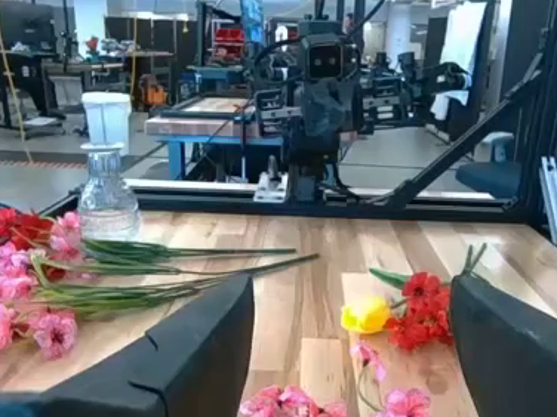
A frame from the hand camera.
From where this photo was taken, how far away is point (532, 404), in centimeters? 7.2 cm
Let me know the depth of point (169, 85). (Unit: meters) 5.144 m
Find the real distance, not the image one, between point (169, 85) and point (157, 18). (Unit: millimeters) 660 mm
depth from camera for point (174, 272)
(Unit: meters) 0.563 m
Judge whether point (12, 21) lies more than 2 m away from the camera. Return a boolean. True
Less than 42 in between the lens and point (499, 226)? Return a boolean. True
